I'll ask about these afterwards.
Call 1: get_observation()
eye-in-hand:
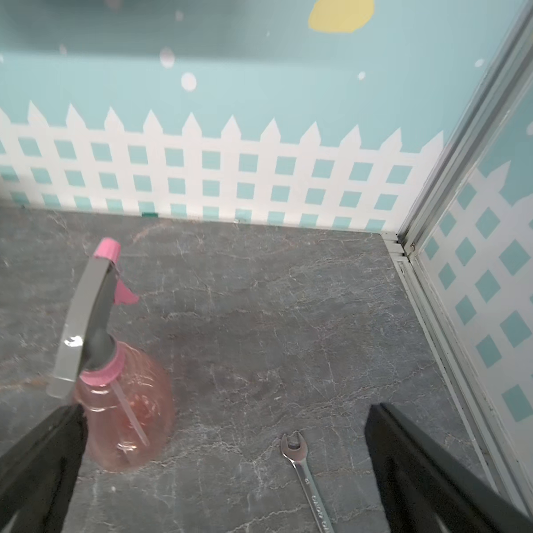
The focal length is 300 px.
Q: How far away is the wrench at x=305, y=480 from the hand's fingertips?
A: About 24 centimeters.
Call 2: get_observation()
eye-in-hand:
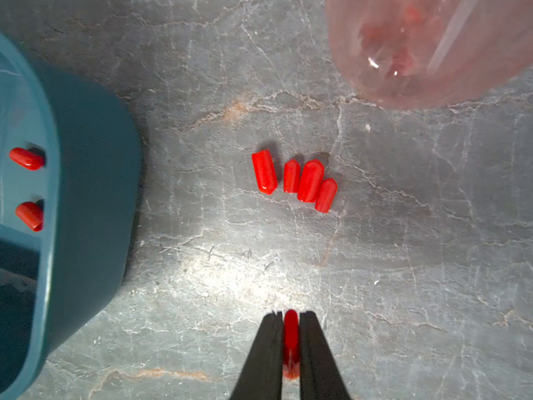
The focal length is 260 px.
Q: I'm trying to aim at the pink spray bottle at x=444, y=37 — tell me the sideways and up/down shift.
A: Right by 8 centimeters / up by 9 centimeters.
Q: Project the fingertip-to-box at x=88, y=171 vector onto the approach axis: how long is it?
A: About 4 centimeters.
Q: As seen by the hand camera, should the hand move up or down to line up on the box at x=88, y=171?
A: Up.
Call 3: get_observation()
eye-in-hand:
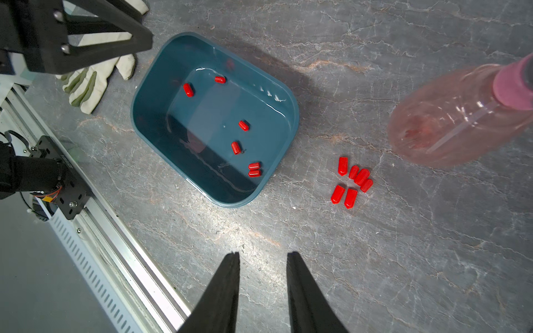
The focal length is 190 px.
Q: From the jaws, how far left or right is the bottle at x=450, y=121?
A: Right by 16 centimeters.
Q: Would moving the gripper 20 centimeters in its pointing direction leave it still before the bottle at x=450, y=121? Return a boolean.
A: False
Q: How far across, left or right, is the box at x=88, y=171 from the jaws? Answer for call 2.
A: Left by 9 centimeters.
